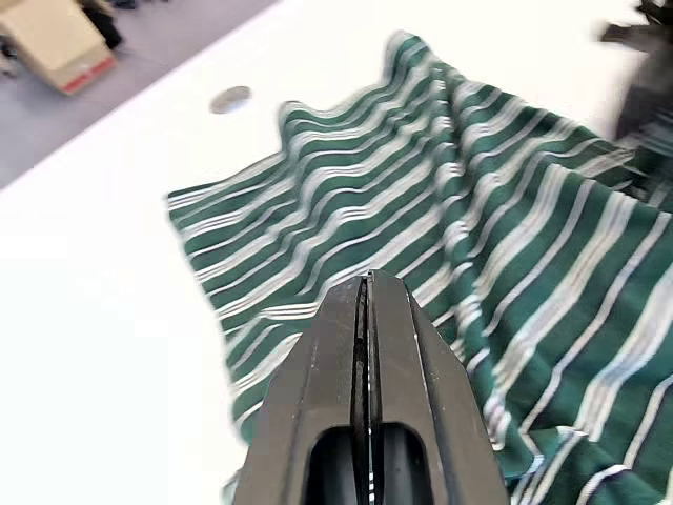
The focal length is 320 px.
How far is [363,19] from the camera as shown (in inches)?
16.79

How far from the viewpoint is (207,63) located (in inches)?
18.24

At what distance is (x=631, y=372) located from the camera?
0.161 meters

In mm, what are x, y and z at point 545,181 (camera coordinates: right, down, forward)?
(135, -60, 217)

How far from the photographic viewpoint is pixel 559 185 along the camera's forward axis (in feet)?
0.689

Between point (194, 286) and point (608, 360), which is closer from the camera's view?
point (608, 360)

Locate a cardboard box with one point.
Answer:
(53, 43)

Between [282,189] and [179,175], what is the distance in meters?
0.130

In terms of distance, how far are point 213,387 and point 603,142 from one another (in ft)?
1.060

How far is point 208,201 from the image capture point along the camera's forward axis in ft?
1.005

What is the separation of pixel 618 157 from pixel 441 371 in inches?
10.10

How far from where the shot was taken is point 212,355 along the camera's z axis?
226mm

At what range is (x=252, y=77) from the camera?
1.351 ft

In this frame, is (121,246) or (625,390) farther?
(121,246)

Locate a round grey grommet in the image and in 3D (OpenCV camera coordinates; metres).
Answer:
[229, 100], at (-0.149, -0.217, 0.407)

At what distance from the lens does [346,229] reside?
0.795ft

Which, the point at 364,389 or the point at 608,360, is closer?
the point at 364,389

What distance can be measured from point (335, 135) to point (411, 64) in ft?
0.363

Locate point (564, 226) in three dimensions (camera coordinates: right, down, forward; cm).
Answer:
(13.7, -2.8, 20.2)
